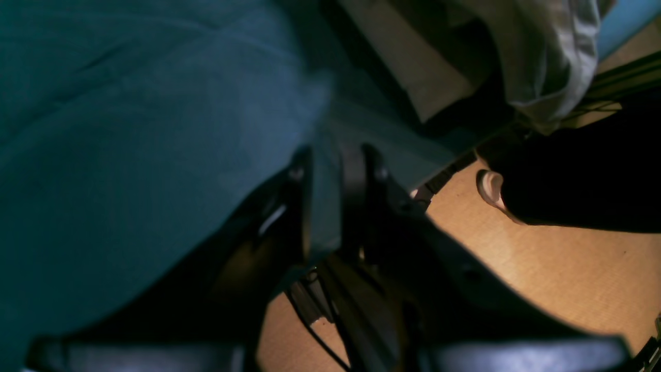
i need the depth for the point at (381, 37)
191mm.
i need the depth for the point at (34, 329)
169mm.
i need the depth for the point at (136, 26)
178mm.
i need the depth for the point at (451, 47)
194mm.
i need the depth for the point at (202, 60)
185mm.
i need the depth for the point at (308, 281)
928mm.
